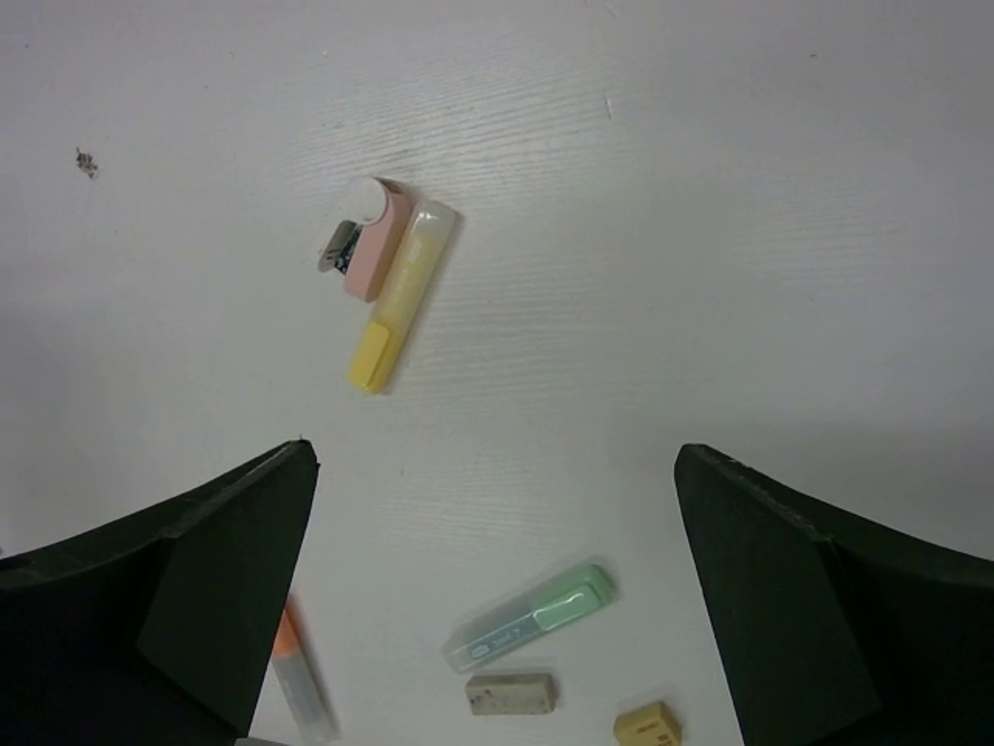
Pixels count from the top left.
With the photo rotated by one half turn, is the grey eraser seen at (511, 693) to the right or left of the orange highlighter seen at (300, 672)?
left
A vertical partition drawn in the image halfway between the green highlighter seen at (531, 616) and the orange highlighter seen at (300, 672) splits the picture in two. Which part holds the orange highlighter seen at (300, 672): left or right?
left
